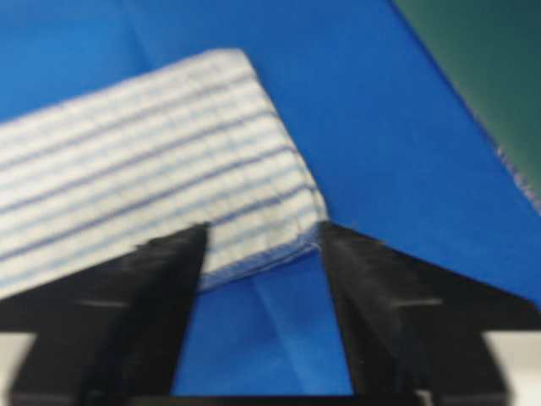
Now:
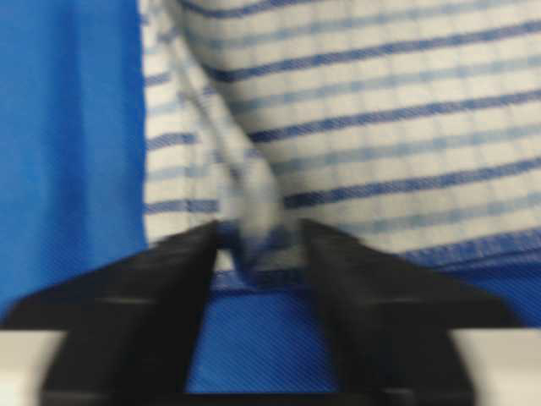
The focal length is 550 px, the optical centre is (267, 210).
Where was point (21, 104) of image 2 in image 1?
out of view
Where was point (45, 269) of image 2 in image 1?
out of view
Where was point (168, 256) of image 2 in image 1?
on the gripper
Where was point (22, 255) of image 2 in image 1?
out of view
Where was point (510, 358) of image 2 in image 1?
on the gripper
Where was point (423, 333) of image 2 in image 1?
on the gripper
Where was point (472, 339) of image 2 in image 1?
on the gripper
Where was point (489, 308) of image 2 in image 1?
on the gripper
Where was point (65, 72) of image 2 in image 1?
out of view
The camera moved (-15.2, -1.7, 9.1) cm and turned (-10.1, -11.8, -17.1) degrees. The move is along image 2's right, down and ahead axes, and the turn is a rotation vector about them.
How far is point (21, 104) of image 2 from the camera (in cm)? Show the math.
Match in image 1: out of view, so can't triangulate
Depth by eye ≈ 24.5 cm
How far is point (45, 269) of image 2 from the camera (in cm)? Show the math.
Match in image 1: out of view, so can't triangulate
Depth by eye ≈ 22.3 cm
